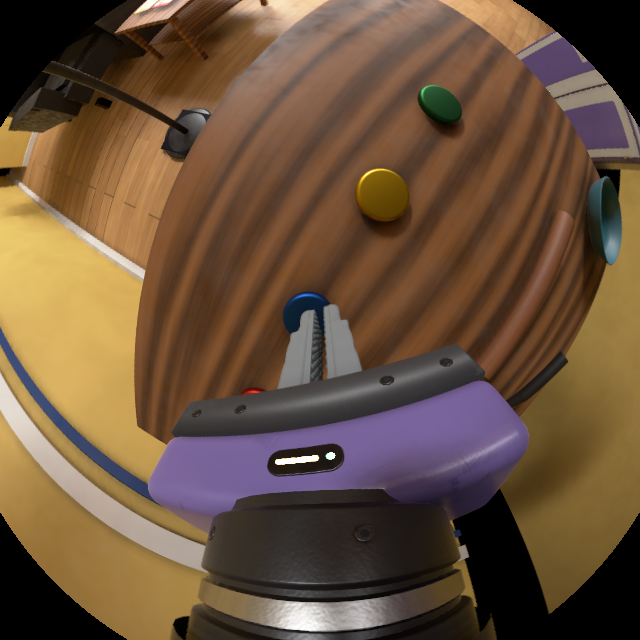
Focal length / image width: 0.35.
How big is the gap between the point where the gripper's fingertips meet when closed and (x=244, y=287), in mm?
91

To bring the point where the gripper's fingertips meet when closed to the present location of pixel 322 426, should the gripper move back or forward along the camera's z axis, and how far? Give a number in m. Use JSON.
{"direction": "back", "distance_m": 0.129}

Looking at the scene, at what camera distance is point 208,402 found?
0.258ft

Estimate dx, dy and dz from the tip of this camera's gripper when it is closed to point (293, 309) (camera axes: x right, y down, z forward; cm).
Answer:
(-2.8, -1.1, 3.1)

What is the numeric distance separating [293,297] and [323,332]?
0.046 metres

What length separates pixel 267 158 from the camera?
0.553 feet

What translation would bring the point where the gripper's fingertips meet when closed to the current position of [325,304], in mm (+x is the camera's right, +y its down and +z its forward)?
(3, -16, 29)

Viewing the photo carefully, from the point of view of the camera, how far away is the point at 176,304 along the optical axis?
0.223 m

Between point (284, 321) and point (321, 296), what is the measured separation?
1.75 inches

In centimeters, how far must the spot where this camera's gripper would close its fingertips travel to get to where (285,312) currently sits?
4.9

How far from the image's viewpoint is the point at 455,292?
218 mm

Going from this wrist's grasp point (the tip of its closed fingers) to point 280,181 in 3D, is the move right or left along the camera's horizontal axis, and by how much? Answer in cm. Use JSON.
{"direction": "left", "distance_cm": 3.9}

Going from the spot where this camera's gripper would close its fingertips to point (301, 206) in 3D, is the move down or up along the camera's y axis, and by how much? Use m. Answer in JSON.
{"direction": "up", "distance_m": 0.105}

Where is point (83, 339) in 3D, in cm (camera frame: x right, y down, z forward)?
(-86.4, 7.1, 49.2)

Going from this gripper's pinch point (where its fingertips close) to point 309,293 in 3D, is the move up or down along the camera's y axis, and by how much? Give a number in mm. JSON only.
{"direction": "up", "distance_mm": 26}

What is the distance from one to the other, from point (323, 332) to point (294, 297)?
0.150 ft

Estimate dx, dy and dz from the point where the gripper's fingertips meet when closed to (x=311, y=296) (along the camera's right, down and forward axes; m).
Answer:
(-0.010, -0.023, 0.026)

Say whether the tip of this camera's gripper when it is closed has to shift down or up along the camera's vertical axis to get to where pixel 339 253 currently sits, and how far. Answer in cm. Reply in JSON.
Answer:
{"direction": "up", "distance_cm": 6.4}

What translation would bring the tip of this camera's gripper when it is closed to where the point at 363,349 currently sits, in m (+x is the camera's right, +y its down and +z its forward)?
(0.046, 0.032, 0.059)

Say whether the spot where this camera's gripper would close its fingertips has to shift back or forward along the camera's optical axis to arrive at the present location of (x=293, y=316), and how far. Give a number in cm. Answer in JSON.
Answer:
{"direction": "forward", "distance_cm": 3.3}
